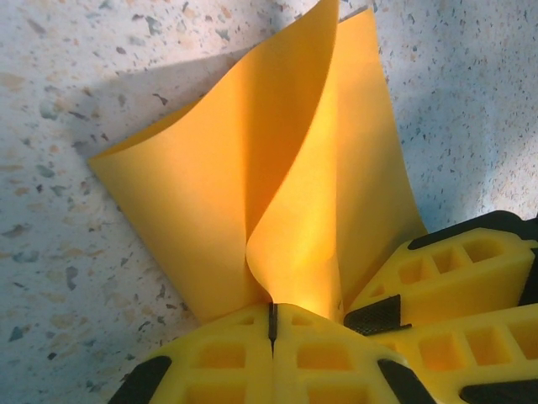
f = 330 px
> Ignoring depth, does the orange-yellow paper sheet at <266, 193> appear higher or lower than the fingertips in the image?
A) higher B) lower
A
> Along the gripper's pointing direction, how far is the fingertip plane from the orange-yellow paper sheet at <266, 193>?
8mm
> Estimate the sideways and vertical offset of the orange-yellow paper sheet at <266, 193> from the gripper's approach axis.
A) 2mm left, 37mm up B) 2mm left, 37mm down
A
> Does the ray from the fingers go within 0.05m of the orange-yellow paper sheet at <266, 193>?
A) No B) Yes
B
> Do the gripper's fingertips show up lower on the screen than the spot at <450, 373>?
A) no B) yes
A
